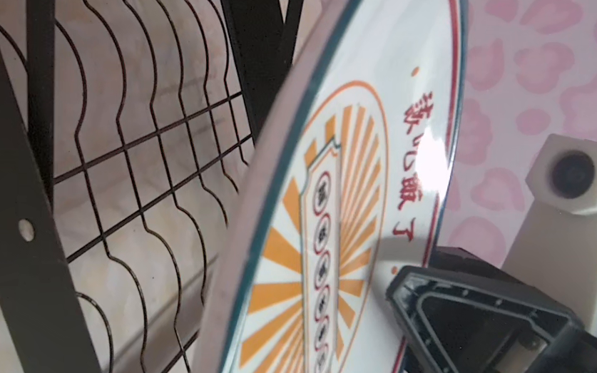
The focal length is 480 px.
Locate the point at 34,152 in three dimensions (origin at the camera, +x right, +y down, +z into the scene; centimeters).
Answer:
(-9.3, -1.1, 15.3)

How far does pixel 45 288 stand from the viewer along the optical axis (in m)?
0.16

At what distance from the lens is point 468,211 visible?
0.78 meters

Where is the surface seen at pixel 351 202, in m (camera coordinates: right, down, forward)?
(0.015, 0.005, 0.169)

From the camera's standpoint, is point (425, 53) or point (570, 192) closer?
point (425, 53)

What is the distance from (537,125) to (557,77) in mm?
61

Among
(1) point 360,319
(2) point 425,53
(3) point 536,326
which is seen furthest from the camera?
(3) point 536,326

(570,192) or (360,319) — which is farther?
(570,192)

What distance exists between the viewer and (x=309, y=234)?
0.462 feet

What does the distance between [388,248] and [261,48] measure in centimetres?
23.0

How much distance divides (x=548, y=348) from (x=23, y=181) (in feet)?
0.75

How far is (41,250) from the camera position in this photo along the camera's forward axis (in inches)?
6.27

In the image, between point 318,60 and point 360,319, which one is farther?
point 360,319

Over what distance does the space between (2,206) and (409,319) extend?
174 millimetres

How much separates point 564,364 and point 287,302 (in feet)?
0.54

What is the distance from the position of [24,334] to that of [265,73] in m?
0.28

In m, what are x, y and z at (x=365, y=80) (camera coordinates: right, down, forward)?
(0.018, -0.029, 0.149)

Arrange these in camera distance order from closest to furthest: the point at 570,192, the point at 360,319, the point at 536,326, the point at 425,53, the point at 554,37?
the point at 425,53, the point at 360,319, the point at 536,326, the point at 570,192, the point at 554,37

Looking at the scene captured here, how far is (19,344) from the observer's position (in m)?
0.18

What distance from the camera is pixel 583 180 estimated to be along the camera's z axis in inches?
10.18

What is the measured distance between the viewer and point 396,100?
7.03 inches

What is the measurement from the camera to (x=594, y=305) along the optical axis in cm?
24.7

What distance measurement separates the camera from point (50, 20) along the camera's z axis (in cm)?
14.0
